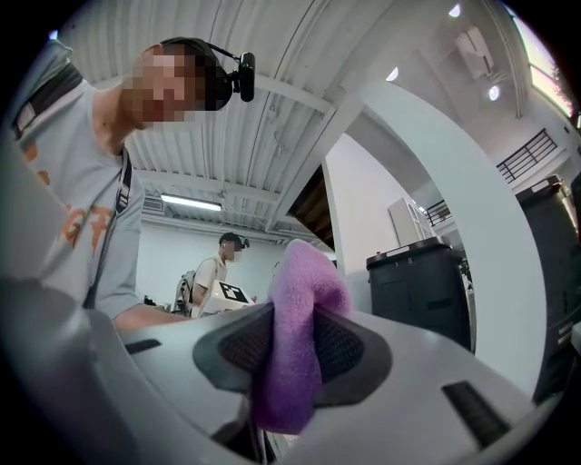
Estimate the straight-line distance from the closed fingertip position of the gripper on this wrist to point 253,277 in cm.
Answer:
355.3

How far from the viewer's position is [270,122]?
1.312 m

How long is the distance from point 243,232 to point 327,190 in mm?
2605

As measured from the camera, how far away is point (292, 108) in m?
1.180

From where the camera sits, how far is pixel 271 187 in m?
2.341

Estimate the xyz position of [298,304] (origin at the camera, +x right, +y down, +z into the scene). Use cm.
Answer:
(0.4, 5.0, 9.4)

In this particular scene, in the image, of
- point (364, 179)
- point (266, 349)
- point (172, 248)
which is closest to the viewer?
point (266, 349)

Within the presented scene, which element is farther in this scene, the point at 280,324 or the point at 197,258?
the point at 197,258

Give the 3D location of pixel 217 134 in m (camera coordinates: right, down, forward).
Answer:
(-0.960, -1.287, 1.380)

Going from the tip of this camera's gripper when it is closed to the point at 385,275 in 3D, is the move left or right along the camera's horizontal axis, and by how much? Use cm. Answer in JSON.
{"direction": "right", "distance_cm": 53.9}

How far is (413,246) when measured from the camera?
539mm

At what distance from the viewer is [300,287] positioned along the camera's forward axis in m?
0.097

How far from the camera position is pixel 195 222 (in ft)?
9.716

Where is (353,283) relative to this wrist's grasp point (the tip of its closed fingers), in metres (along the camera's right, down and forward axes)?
(0.465, 0.309, 0.850)

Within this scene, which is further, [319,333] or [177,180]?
[177,180]

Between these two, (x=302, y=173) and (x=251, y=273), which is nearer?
(x=302, y=173)

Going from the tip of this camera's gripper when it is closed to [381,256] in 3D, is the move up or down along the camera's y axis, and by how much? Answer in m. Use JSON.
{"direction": "down", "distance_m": 0.062}

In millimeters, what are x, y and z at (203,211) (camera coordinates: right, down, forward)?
(-2110, -588, 2888)

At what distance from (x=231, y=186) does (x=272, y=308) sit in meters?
2.499

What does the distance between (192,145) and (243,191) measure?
1.071 m

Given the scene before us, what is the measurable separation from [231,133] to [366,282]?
2188mm

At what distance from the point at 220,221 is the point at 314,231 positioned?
2.416 meters

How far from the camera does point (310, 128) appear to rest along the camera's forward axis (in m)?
1.398

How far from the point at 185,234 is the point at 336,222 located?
3708mm

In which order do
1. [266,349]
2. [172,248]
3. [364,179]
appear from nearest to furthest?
1. [266,349]
2. [364,179]
3. [172,248]

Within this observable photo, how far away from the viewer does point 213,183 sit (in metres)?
2.048

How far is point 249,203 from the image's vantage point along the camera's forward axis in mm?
2733
